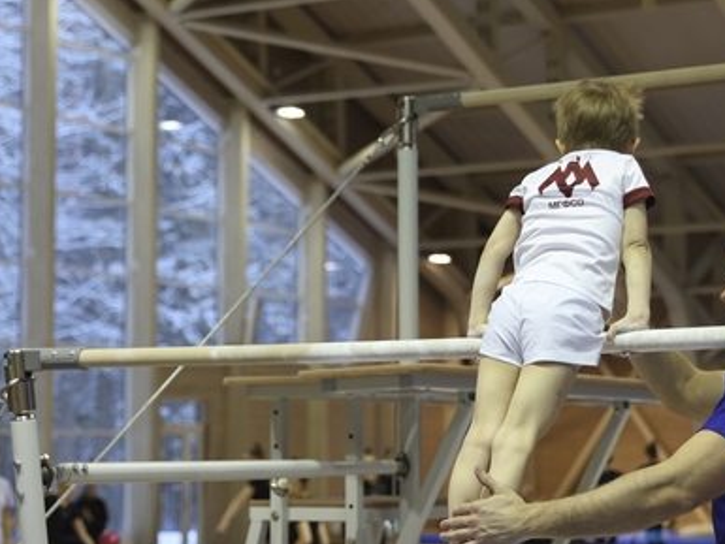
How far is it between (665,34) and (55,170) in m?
8.85

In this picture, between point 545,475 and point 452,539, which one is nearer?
point 452,539

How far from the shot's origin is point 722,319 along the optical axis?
2589 centimetres

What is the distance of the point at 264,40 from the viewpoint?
21989mm

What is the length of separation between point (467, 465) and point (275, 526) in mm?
1893

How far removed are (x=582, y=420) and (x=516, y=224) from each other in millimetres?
24879

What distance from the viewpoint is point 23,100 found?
21.5 metres

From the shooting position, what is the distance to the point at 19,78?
21.5 m

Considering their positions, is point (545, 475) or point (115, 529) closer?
point (115, 529)

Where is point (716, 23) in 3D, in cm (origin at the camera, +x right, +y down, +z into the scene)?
(474, -333, 1979)

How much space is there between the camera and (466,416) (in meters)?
5.25

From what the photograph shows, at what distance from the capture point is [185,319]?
78.5 feet

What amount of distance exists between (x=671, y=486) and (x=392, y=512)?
304 centimetres

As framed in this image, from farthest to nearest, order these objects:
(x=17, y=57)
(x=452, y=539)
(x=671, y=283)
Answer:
(x=671, y=283) → (x=17, y=57) → (x=452, y=539)

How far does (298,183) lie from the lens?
84.1ft

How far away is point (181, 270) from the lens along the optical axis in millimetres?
23934

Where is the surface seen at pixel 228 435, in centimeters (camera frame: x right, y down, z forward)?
(-217, 267, 2450)

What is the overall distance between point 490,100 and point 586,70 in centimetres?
1546

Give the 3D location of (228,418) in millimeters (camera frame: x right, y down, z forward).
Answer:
(-2180, 2405, 24580)

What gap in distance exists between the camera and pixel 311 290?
1026 inches

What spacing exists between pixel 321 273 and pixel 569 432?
619 centimetres

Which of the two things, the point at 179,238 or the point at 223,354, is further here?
the point at 179,238

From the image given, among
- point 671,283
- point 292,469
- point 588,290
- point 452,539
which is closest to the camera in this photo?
point 452,539
